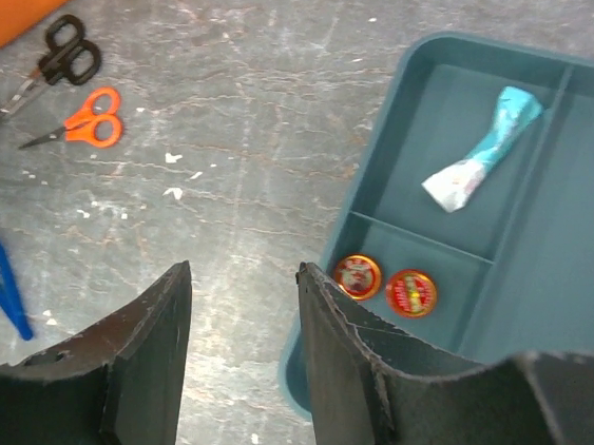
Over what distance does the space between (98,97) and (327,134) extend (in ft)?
0.57

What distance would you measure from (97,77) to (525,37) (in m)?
0.28

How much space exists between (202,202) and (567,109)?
0.699 ft

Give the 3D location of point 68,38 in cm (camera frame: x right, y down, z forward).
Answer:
(-17.9, -14.4, 33.6)

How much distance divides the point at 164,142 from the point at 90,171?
0.06 metres

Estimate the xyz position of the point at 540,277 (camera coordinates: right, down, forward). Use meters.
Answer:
(0.124, 0.028, 0.248)

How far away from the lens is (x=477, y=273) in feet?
0.83

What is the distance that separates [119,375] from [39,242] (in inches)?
11.88

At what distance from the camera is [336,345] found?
0.275 feet

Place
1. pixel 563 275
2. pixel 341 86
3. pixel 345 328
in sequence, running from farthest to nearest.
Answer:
pixel 341 86, pixel 563 275, pixel 345 328

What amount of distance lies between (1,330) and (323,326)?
1.029ft

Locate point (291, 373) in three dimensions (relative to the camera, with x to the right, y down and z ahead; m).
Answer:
(-0.003, 0.079, 0.241)

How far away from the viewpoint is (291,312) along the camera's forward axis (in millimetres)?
271

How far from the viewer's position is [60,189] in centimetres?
31.7

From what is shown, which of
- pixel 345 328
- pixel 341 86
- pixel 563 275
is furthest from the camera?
pixel 341 86

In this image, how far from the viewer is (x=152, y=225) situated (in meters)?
0.30

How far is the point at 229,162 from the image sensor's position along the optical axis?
0.29 m

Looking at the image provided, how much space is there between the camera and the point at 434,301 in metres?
0.25

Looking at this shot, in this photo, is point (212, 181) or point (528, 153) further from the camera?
point (212, 181)

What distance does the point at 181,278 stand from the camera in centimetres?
12.3

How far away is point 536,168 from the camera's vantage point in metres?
0.26

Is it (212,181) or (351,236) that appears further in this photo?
(212,181)

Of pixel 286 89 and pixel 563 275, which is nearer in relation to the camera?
pixel 563 275
